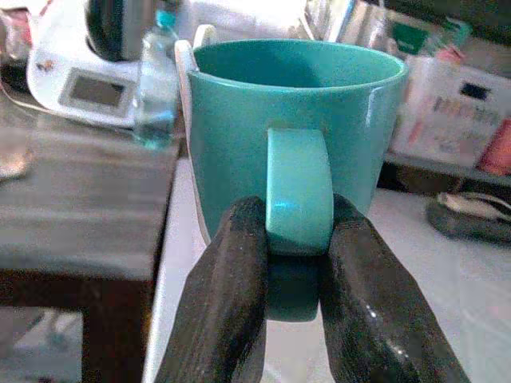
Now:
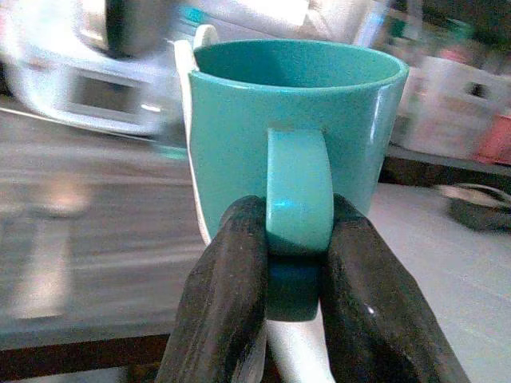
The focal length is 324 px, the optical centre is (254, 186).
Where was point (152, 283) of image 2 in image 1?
[51, 231]
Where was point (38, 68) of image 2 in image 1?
[45, 67]
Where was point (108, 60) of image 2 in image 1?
[104, 61]
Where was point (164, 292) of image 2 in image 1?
[56, 238]
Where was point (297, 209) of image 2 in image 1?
moved
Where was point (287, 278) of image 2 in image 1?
on the gripper
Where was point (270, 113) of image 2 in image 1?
moved
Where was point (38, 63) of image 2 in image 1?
[46, 63]
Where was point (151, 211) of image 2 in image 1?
[92, 183]
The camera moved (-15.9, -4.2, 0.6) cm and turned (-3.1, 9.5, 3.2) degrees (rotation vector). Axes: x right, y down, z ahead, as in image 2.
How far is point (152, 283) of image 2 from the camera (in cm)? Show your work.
Match in image 1: (51, 231)
Lens distortion: small
Corrected for the turn = (51, 231) rotated by (3.1, -9.5, -3.2) degrees = (-28, 232)
Disparity in x = -28 - 152 = -180 px
Pixels from centre = -28 - 254 = -282 px
Depth = (focal length · move right - pixels from centre · move ahead) / disparity = (324 · (-15.9) - (-282) · 0.6) / (-180) = (-5151.6 - (-169.2)) / (-180) = -4982.4 / (-180) = 27.7 cm
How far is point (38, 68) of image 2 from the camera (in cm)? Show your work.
Match in image 1: (45, 67)
Lens distortion: small
Corrected for the turn = (45, 67) rotated by (3.1, -9.5, -3.2) degrees = (-56, 44)
Disparity in x = -56 - 38 = -94 px
Pixels from centre = -56 - 254 = -310 px
Depth = (focal length · move right - pixels from centre · move ahead) / disparity = (324 · (-15.9) - (-310) · 0.6) / (-94) = (-5151.6 - (-186)) / (-94) = -4965.6 / (-94) = 52.8 cm
